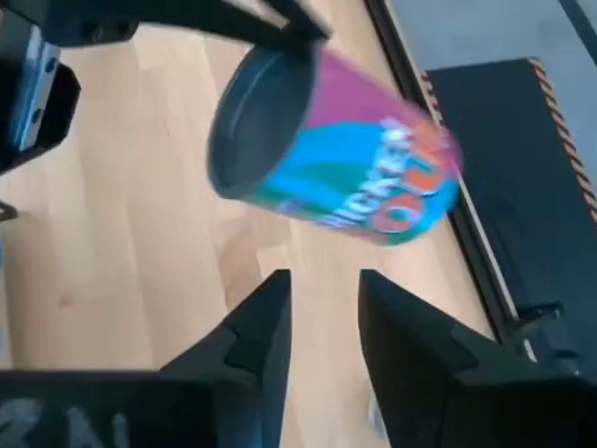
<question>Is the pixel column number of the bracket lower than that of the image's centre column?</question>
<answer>yes</answer>
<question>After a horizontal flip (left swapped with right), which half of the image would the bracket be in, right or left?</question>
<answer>right</answer>
